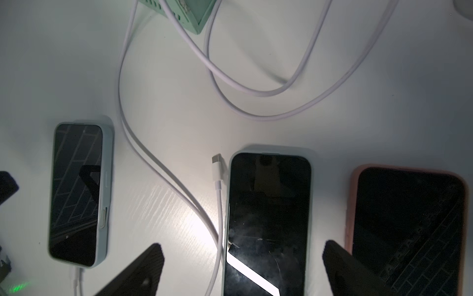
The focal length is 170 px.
As shown by the wrist cam, the gripper reaches the stiff plug at x=76, y=275 in aim by moving down.
Ignoring sideways offset, the stiff plug at x=76, y=275 is ahead of the fingertips along the tool axis by 5 centimeters.
In the left-right direction, the stiff plug at x=76, y=275 is displaced from the claw by 19 centimeters left.
